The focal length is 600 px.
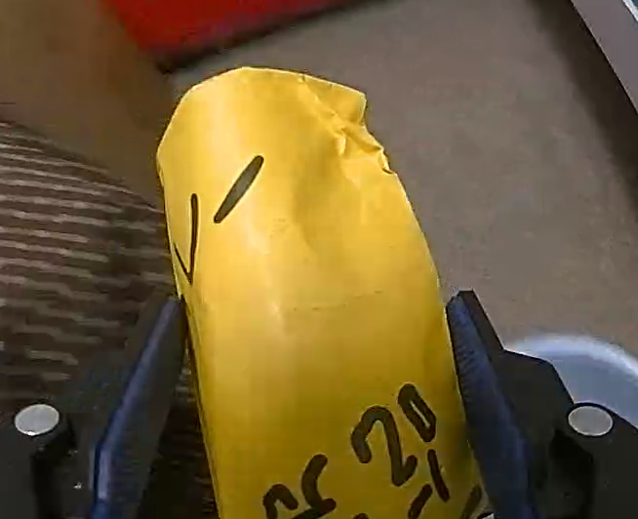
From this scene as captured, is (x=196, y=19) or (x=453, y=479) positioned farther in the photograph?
(x=196, y=19)

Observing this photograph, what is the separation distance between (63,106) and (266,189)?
0.937 metres

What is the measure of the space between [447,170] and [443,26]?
0.356 m

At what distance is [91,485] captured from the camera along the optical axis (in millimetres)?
70

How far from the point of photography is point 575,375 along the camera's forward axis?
0.557 meters

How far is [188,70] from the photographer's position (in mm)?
1321

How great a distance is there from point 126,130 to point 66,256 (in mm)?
924

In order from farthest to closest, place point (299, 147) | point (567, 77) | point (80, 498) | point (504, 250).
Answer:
point (567, 77), point (504, 250), point (299, 147), point (80, 498)

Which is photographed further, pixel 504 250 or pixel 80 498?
pixel 504 250

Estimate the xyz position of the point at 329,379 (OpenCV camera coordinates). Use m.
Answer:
(0.002, 0.019, 0.092)

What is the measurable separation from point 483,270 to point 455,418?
31.63 inches

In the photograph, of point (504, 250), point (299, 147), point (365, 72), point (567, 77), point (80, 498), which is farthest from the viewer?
point (365, 72)

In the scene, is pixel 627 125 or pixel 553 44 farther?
pixel 553 44

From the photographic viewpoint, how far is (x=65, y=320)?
0.208m

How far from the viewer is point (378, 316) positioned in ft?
0.312

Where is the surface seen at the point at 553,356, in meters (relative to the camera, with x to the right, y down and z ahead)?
(0.221, 0.098, 0.539)

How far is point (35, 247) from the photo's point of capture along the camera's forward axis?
0.206m

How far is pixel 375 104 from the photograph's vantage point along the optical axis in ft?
3.601

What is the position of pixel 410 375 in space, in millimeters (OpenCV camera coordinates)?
(15, 19, 98)

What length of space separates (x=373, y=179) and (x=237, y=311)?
0.033 meters

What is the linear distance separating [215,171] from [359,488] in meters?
0.059

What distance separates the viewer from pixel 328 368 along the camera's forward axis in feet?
0.302

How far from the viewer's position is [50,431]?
0.249 feet
